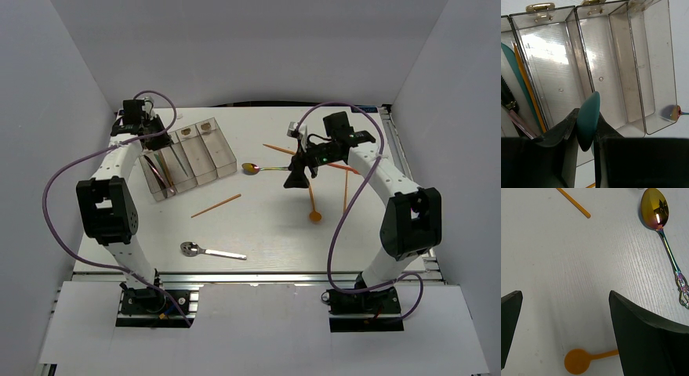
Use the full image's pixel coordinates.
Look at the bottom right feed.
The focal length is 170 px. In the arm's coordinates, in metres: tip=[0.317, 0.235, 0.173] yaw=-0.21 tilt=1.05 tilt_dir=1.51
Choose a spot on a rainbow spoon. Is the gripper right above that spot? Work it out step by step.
Rainbow spoon: at (659, 213)
Spot straight below the gripper: (591, 298)
Error right in the image: about 0.116 m
Error up in the image: about 0.135 m
Image right, in the arm's axes = (cos(yaw), sin(yaw)) = (cos(-0.21), sin(-0.21)) = (0.978, -0.208)
Image up, in the arm's axes = (-sin(yaw), cos(yaw)) = (0.208, 0.978)
Move = error right * image right + error up * image up = 0.116 * (0.978, -0.208) + 0.135 * (0.208, 0.978) = (0.142, 0.108) m
New position = tip + move = (0.317, 0.235) + (0.142, 0.108) = (0.459, 0.343) m
Length of the move = sqrt(0.142^2 + 0.108^2) = 0.178 m
Lined up (within 0.02 m)? 0.178 >= 0.02, so no
